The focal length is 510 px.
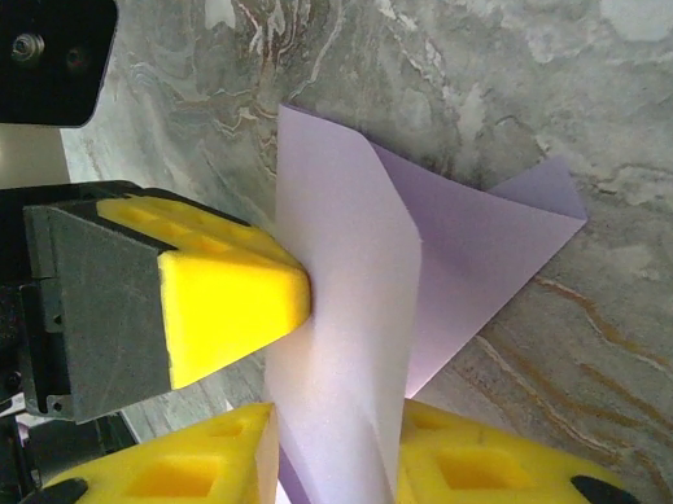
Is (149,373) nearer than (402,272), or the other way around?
(402,272)

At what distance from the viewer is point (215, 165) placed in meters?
0.182

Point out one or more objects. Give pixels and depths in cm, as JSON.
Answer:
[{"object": "paper", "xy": [348, 258], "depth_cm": 11.7}]

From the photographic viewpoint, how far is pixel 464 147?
9.5 cm

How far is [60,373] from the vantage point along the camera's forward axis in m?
0.148

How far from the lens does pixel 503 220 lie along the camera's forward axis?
91 mm

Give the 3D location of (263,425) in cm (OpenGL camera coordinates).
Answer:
(-1.2, -2.7, -8.1)

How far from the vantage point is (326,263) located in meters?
0.129

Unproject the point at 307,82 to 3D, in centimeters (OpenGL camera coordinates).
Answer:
(-0.7, 4.4, -12.9)

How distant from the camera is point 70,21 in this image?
0.458 feet

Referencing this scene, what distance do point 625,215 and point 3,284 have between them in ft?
0.478

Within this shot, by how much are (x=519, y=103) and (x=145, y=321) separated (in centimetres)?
9.6

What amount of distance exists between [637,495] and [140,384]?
107 millimetres

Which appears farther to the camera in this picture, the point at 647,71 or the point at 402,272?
the point at 402,272

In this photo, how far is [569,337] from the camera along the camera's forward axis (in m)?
0.086

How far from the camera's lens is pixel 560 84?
0.256 feet

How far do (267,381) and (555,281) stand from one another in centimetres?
11.6

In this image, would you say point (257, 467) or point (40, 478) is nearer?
point (257, 467)
